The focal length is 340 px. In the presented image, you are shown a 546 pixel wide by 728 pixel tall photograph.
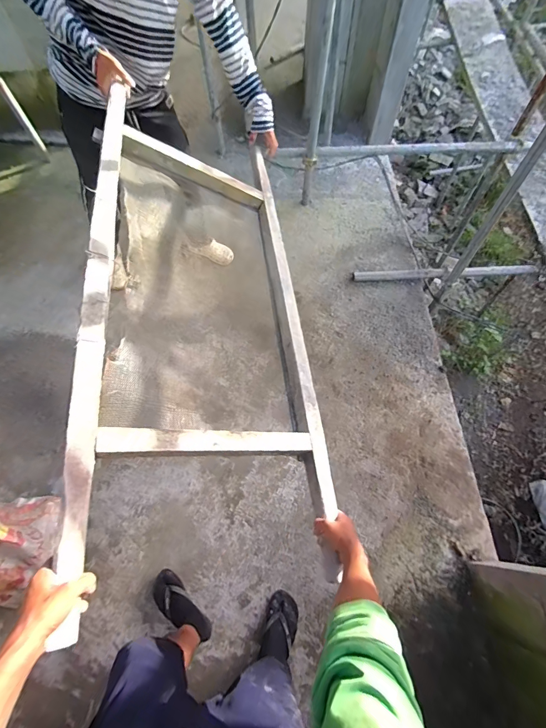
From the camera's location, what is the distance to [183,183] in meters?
1.04

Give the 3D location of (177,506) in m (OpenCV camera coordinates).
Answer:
(-0.383, 0.572, 1.346)

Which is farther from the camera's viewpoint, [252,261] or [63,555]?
[252,261]

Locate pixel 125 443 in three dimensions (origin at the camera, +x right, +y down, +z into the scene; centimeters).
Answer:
(-26.1, 13.9, 59.2)

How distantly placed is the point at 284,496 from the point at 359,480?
31.5 centimetres

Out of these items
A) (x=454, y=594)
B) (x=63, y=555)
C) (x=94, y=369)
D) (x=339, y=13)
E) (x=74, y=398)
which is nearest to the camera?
(x=63, y=555)

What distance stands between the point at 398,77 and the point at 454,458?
2.23 m

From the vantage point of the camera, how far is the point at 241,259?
1895mm

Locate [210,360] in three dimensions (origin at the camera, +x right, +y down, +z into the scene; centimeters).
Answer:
(-30.8, -1.8, 164.3)

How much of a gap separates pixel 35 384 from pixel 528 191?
2.90 m

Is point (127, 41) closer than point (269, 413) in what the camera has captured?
Yes

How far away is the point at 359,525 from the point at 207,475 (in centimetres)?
63.6

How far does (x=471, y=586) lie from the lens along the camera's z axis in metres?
1.21

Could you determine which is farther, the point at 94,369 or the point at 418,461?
the point at 418,461

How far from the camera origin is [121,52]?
103.4cm

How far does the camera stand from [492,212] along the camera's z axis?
54.66 inches

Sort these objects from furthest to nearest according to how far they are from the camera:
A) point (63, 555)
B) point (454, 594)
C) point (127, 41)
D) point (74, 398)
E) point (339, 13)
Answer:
point (339, 13), point (454, 594), point (127, 41), point (74, 398), point (63, 555)

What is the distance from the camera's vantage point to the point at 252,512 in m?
1.33

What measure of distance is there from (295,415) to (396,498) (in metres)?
0.80

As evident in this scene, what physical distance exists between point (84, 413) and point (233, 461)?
2.957 feet

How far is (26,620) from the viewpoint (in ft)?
1.39

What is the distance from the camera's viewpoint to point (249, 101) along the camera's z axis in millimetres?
1170

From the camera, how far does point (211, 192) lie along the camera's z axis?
1092mm
